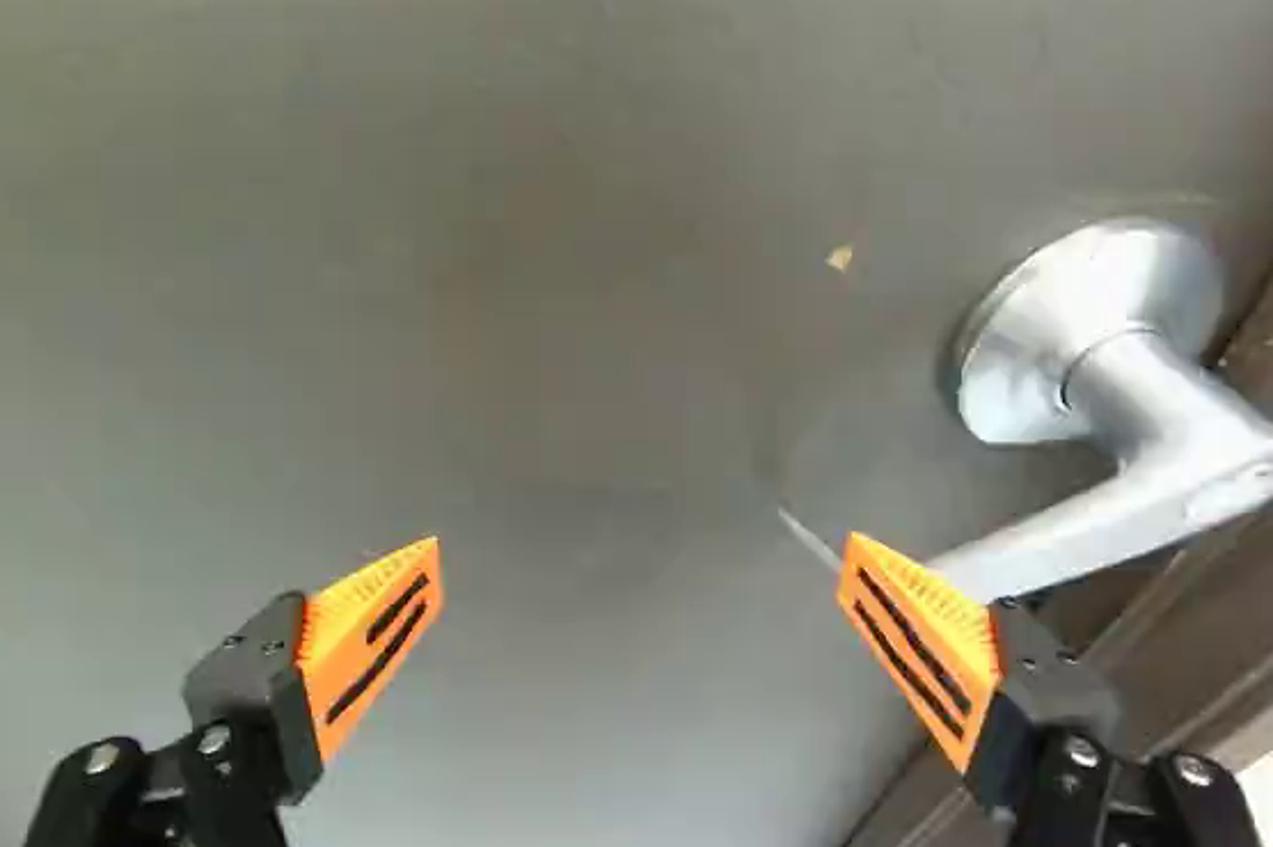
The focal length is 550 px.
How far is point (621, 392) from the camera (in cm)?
19.4
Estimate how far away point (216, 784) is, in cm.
9.4
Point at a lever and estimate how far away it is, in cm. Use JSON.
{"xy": [1118, 520], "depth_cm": 14.1}
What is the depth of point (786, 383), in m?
0.196
